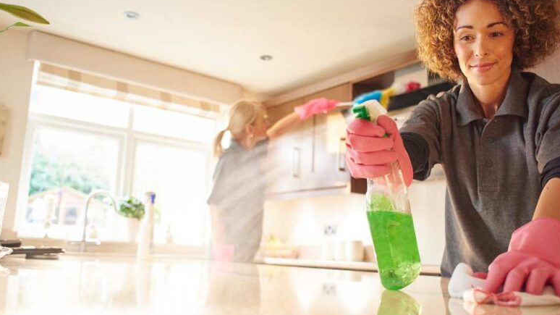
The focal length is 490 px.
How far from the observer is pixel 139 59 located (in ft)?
13.8

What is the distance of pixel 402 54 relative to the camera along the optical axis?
3448 mm

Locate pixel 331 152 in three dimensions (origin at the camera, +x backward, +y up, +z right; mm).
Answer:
(-3808, 38, 398)

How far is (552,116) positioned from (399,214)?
43 centimetres

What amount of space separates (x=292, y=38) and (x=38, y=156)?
7.26 ft

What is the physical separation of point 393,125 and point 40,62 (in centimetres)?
375

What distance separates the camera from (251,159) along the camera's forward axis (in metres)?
3.08

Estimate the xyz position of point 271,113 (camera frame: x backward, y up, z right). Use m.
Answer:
(-4.74, 0.42, -0.08)

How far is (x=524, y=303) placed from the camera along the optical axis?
1.55 ft

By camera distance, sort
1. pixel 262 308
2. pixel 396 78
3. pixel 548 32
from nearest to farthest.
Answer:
pixel 262 308 → pixel 548 32 → pixel 396 78

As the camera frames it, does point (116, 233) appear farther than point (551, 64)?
Yes

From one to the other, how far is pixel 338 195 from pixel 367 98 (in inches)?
135

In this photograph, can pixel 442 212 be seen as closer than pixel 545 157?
No

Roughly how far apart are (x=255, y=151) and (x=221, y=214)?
45 centimetres

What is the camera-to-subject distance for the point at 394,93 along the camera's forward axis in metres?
3.28

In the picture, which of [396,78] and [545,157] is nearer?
[545,157]

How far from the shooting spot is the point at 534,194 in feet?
3.38

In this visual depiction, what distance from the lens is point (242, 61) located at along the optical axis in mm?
4142

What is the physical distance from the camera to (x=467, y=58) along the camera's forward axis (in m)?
1.09

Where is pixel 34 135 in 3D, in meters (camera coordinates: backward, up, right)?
(-3.96, 0.17, -1.94)

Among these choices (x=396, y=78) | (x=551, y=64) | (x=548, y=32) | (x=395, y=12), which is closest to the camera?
(x=548, y=32)

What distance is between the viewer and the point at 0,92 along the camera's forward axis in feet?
12.3

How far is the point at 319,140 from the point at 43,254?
8.90 feet
